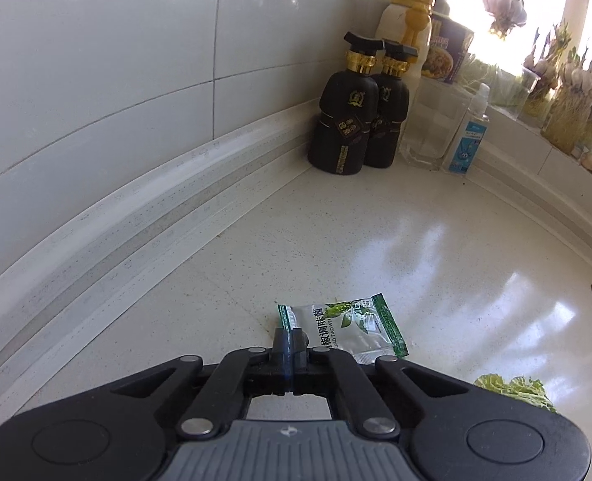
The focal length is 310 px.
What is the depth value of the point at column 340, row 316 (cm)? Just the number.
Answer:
18.6
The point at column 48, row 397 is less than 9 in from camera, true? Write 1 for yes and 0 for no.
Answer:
1
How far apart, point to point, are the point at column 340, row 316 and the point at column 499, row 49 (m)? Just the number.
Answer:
0.449
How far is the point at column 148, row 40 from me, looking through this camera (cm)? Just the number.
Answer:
13.2
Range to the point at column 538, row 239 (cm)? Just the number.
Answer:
31.6
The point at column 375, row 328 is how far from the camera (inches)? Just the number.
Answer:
7.2
